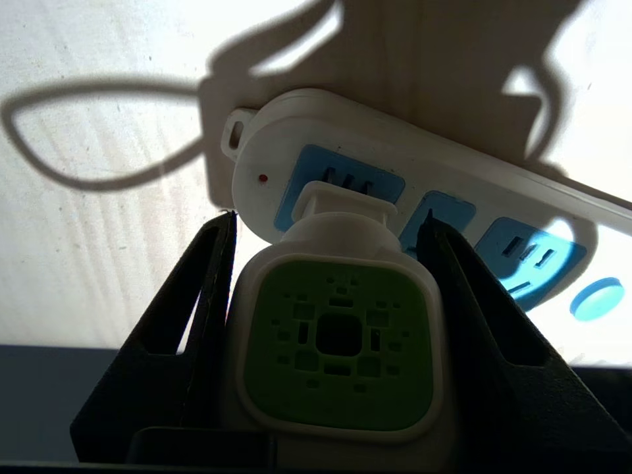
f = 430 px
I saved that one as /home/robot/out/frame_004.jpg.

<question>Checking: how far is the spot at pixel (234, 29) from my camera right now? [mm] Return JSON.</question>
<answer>{"estimate_mm": 141}</answer>
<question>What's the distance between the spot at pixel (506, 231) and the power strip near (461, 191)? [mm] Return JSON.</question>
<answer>{"estimate_mm": 29}</answer>
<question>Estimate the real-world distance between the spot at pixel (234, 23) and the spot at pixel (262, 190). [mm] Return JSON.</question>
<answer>{"estimate_mm": 56}</answer>
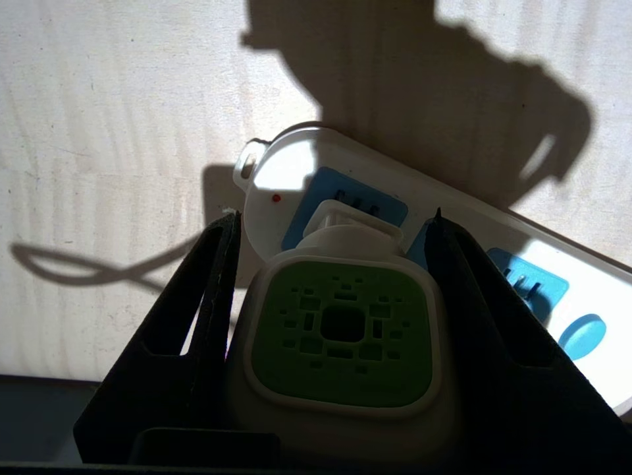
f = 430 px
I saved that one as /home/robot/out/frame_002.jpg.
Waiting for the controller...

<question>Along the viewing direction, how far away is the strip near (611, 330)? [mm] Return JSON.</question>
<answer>{"estimate_mm": 185}</answer>
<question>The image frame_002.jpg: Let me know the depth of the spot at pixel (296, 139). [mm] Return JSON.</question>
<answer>{"estimate_mm": 157}</answer>
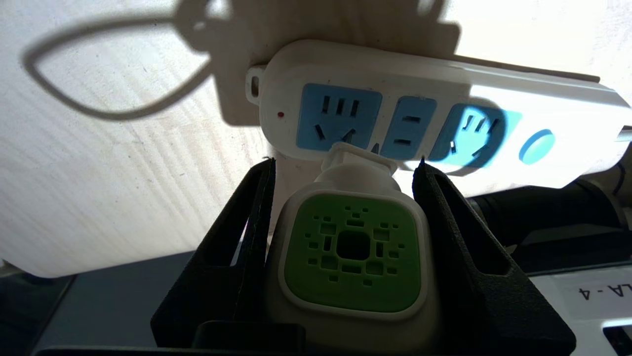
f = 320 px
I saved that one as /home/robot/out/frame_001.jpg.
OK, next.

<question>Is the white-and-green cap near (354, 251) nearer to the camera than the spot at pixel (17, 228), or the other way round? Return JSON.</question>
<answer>{"estimate": "white-and-green cap near (354, 251)"}</answer>
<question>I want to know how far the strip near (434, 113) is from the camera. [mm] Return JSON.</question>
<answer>{"estimate_mm": 158}</answer>
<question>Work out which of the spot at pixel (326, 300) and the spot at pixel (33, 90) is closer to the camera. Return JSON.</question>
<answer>{"estimate": "spot at pixel (326, 300)"}</answer>
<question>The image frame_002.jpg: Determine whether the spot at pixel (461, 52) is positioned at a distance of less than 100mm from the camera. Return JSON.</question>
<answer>{"estimate": false}</answer>
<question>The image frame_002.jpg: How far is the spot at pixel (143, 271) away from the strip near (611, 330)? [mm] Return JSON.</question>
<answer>{"estimate_mm": 206}</answer>
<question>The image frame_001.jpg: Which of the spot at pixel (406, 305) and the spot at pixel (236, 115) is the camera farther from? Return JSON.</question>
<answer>{"estimate": "spot at pixel (236, 115)"}</answer>
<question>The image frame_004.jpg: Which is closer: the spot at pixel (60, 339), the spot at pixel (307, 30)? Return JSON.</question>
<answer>{"estimate": "spot at pixel (307, 30)"}</answer>
